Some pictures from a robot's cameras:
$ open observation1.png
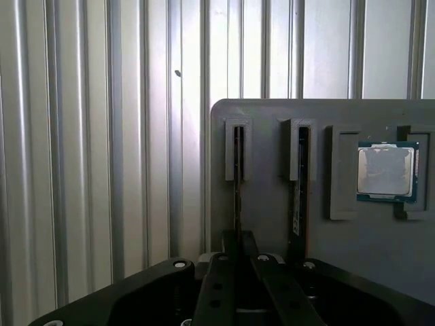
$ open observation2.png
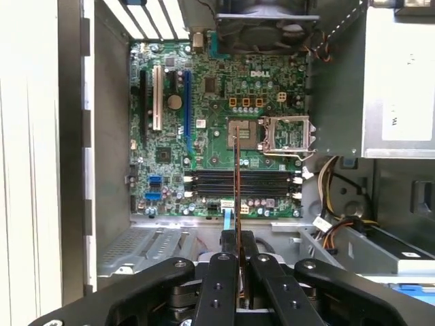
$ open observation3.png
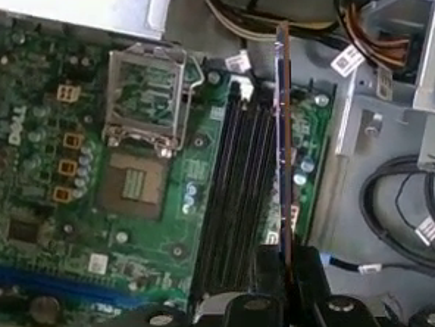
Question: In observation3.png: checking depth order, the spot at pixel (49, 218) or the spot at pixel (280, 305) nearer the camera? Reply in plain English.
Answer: The spot at pixel (280, 305), it seems.

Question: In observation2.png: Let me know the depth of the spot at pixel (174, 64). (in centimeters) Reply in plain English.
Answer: 37.6 cm from the camera.

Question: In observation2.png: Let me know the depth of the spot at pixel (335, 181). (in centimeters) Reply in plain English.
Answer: It's 39.0 cm away.

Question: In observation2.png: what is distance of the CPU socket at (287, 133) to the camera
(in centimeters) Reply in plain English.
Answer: Roughly 37.9 cm from the viewpoint.

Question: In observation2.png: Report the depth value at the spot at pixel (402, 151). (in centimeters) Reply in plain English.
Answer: Maybe 23.5 cm.

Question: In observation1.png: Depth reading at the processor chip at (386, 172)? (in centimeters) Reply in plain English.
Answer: About 16.2 cm from the camera.

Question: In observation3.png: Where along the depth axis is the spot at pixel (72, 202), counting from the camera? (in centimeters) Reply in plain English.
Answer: Maybe 40.0 cm.

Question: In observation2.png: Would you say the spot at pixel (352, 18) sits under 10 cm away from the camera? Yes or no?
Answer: No.

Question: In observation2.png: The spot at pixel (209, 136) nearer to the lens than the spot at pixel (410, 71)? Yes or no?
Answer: No.

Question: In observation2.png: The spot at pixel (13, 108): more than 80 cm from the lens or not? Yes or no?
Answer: No.

